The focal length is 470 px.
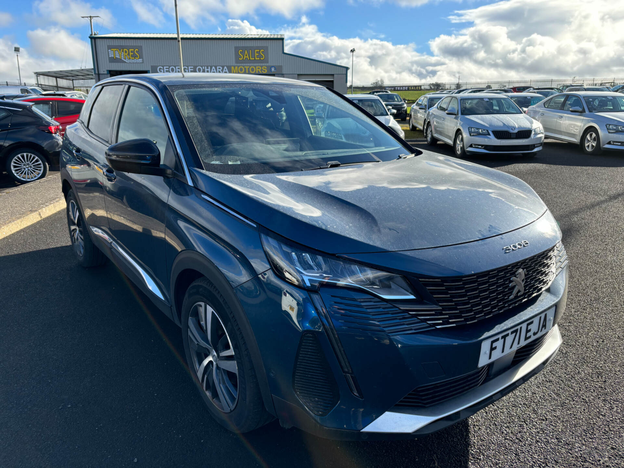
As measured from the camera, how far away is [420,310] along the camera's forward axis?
1727 mm

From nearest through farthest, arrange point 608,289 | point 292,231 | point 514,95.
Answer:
point 292,231, point 608,289, point 514,95

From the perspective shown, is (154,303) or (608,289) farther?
(608,289)

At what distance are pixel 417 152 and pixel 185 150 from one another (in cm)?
167

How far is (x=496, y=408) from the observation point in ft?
8.26

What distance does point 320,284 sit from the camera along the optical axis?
172cm

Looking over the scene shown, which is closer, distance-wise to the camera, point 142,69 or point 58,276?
point 58,276

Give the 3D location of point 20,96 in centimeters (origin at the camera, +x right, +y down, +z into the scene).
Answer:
(-1068, -505, 1709)

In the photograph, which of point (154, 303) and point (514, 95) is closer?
point (154, 303)

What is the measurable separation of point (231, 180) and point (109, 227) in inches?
64.3

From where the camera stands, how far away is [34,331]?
11.3ft

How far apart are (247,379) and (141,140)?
1.40 metres

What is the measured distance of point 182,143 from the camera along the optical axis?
2.53 meters

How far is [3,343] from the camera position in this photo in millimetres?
3287

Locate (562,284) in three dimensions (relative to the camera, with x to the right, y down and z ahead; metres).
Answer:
(1.19, 0.24, 2.21)

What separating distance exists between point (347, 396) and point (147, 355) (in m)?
1.86

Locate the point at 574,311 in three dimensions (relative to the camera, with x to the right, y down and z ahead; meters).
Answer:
(1.98, 0.58, 3.52)

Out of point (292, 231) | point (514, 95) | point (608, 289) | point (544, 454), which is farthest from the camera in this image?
point (514, 95)

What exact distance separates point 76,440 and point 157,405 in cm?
42

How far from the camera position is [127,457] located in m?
2.22

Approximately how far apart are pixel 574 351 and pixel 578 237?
2669 millimetres

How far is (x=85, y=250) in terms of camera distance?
4.42 m

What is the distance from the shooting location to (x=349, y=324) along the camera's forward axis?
1.68m
